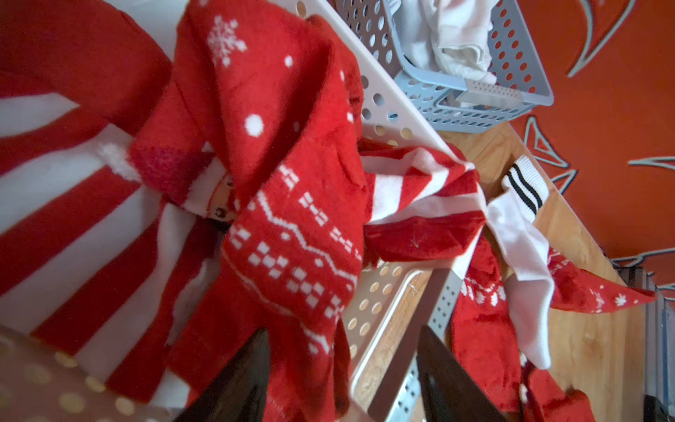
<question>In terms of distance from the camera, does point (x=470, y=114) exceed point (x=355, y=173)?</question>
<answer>yep</answer>
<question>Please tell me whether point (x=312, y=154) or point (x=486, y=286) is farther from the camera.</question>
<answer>point (x=486, y=286)</answer>
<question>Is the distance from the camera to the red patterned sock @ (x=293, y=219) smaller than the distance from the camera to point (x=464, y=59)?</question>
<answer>yep</answer>
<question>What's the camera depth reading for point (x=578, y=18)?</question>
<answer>12.8 in</answer>
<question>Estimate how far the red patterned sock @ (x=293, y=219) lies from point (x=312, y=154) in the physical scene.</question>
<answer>0.9 in</answer>
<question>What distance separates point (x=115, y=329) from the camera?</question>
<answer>3.8 in</answer>
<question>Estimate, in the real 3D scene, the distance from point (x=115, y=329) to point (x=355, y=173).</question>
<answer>4.5 in</answer>
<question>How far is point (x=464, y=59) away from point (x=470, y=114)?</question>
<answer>2.1 in</answer>
